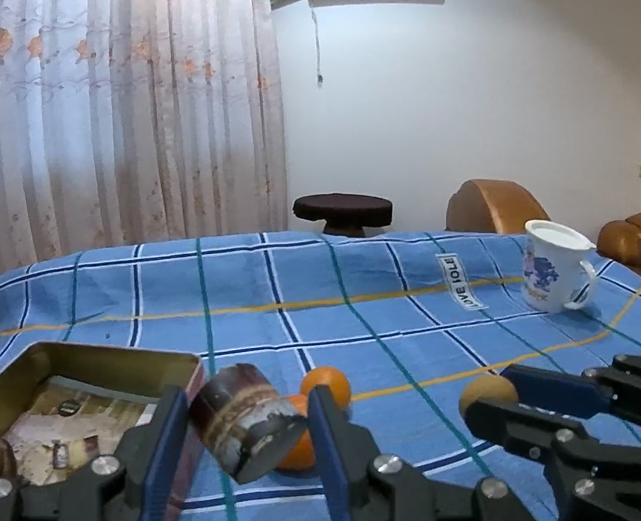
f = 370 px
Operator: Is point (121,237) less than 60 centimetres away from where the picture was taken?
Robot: no
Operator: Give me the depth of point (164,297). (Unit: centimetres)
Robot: 37.4 centimetres
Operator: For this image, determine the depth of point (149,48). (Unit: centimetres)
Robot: 118.7 centimetres
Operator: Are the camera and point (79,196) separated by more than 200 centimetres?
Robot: no
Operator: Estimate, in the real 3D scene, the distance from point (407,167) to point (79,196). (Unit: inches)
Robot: 80.8 inches
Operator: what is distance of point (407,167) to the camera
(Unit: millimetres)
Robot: 2460 millimetres
